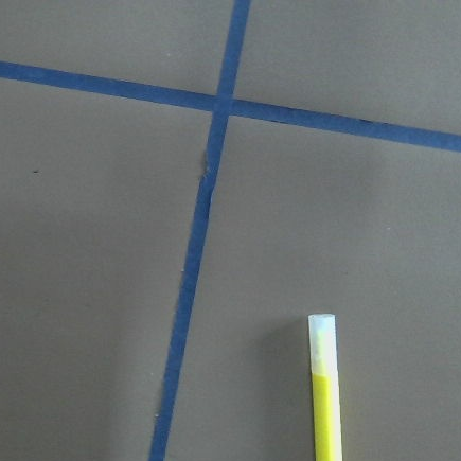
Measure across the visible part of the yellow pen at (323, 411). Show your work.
Physical size ≈ 1.6 cm
Edge pixels: (313, 412), (339, 411)
Size in the image = sqrt((339 - 313)^2 + (412 - 411)^2) = 26 px
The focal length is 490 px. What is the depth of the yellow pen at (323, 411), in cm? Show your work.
Depth = focal length * physical size / size in the image = 490 * 1.6 / 26 = 30.2 cm
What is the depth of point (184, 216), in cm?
31.0
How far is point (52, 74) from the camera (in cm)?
31.1
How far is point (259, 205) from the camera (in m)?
0.31
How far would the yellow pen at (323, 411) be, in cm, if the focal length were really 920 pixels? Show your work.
Depth = focal length * physical size / size in the image = 920 * 1.6 / 26 = 56.6 cm
